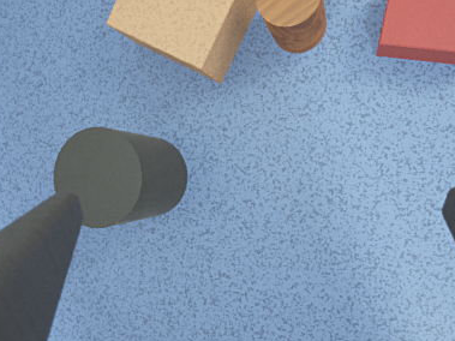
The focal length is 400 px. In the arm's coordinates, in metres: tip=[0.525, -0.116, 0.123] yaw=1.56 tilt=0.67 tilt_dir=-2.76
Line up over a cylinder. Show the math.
Cylinder: at (292, 5)
Spot straight below the gripper: (314, 185)
Gap right in the picture ≈ -0.007 m
Gap up in the picture ≈ 0.105 m
Picture right, in the arm's axes = (cos(yaw), sin(yaw)) = (cos(1.56), sin(1.56)) = (0.011, 1.000)
Picture up, in the arm's axes = (-sin(yaw), cos(yaw)) = (-1.000, 0.011)
Move = gap right * picture right + gap up * picture up = -0.007 * (0.011, 1.000) + 0.105 * (-1.000, 0.011) = (-0.105, -0.006) m
New position = tip + move = (0.525, -0.116) + (-0.105, -0.006) = (0.420, -0.122) m
Distance to move = sqrt((-0.105)^2 + (-0.006)^2) = 0.105 m
Lined up to begin with (within 0.02 m)? 0.105 >= 0.02, so no
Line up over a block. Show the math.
Block: at (438, 19)
Spot straight below the gripper: (314, 185)
Gap right in the picture ≈ 0.075 m
Gap up in the picture ≈ 0.097 m
Picture right, in the arm's axes = (cos(yaw), sin(yaw)) = (cos(1.56), sin(1.56)) = (0.011, 1.000)
Picture up, in the arm's axes = (-sin(yaw), cos(yaw)) = (-1.000, 0.011)
Move = gap right * picture right + gap up * picture up = 0.075 * (0.011, 1.000) + 0.097 * (-1.000, 0.011) = (-0.096, 0.076) m
New position = tip + move = (0.525, -0.116) + (-0.096, 0.076) = (0.429, -0.040) m
Distance to move = sqrt((-0.096)^2 + 0.076^2) = 0.122 m
Lined up to begin with (within 0.02 m)? 0.122 >= 0.02, so no
